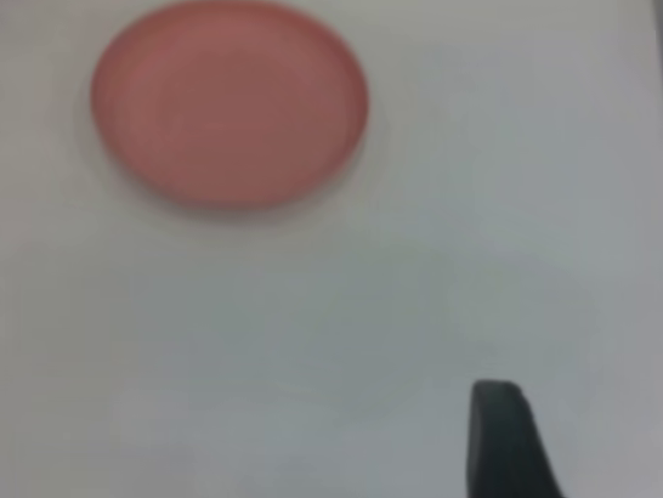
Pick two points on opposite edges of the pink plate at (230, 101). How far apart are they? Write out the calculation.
Real size ≈ 20.4 cm
Opposite edges: (91, 102), (368, 102)
Size in pixels = 368 − 91 = 277 px
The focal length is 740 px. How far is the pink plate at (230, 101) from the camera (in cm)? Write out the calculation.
Distance from the camera = focal length × real size / size in pixels = 740 × 20.4 / 277 = 54.5 cm
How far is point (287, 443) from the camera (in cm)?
43.7
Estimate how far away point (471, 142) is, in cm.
57.7
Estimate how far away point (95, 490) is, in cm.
41.2
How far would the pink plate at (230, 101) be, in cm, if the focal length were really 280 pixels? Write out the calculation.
Distance from the camera = focal length × real size / size in pixels = 280 × 20.4 / 277 = 20.6 cm
